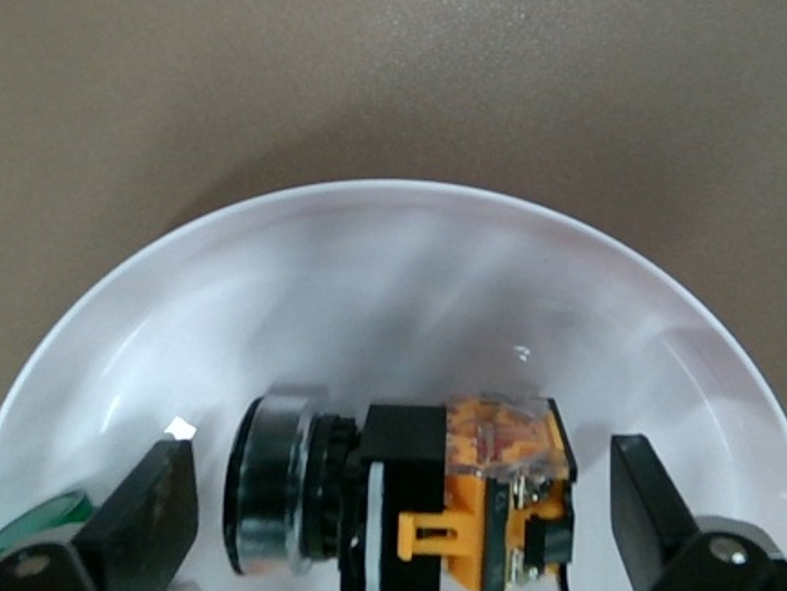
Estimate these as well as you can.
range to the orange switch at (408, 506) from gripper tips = 0.03 m
